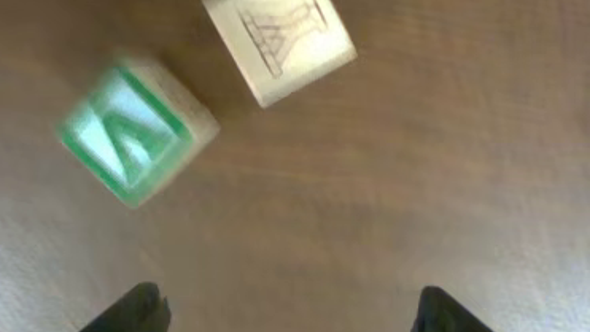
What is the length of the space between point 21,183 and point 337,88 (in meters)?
0.118

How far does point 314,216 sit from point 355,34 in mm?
63

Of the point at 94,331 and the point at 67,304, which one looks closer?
the point at 94,331

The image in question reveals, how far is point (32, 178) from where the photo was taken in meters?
0.183

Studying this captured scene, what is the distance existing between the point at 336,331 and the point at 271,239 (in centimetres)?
4.0

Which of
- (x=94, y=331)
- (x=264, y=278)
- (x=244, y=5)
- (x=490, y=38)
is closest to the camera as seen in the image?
(x=94, y=331)

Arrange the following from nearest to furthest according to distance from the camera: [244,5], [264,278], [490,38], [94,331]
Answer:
[94,331], [244,5], [490,38], [264,278]

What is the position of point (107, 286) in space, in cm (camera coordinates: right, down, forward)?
(-6.8, 4.3, 19.0)

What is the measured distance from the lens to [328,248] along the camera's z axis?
0.180m

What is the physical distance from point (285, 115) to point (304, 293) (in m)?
0.063

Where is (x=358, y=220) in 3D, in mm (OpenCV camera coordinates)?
(21, 18, 178)

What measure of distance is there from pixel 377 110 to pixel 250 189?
0.051m

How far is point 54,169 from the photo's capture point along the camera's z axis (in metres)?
0.182

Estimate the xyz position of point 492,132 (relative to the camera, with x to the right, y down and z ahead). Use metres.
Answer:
(0.064, -0.011, 0.168)

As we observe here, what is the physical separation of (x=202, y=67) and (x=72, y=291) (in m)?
0.096

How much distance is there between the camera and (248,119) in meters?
0.173

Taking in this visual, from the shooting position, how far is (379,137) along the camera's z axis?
0.171 m

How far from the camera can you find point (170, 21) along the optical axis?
6.62 inches

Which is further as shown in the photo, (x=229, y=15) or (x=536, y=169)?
(x=536, y=169)

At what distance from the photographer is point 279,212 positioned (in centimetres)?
17.9

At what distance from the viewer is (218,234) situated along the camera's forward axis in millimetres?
182

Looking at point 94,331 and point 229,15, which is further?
point 229,15

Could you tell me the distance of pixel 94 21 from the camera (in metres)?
0.170
